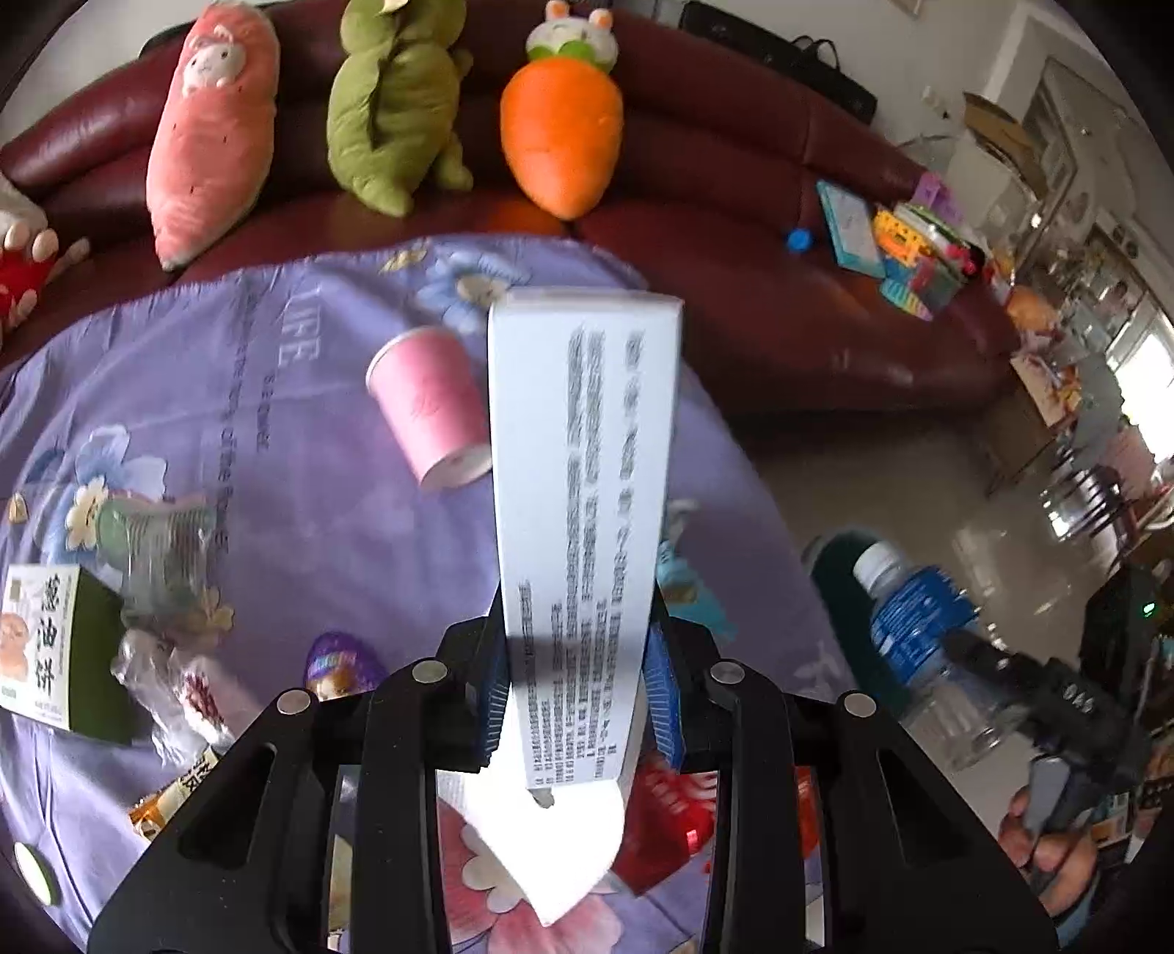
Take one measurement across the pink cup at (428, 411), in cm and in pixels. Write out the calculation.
Actual size ≈ 5.9 cm
Edge pixels: (392, 431), (475, 386)
Apparent size = √((475 − 392)² + (431 − 386)²) = 94 px
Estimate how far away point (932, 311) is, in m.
1.032
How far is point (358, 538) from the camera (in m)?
0.254
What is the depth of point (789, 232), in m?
1.043
